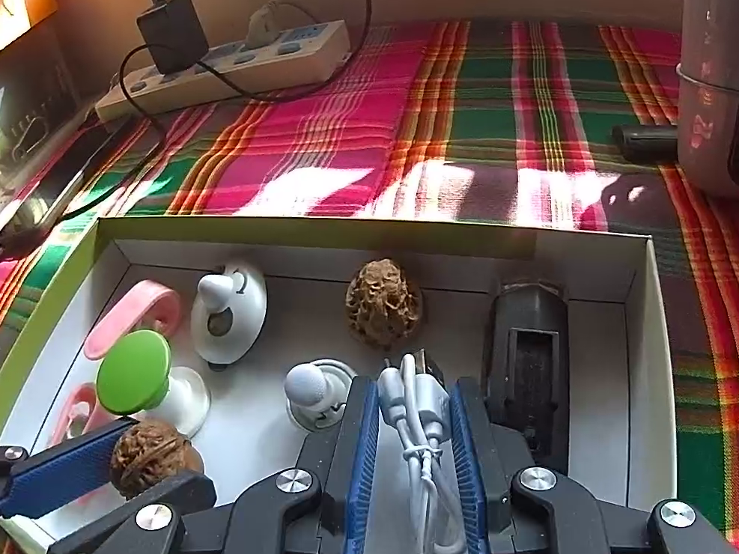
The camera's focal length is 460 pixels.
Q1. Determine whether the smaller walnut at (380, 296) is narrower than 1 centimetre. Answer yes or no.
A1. No

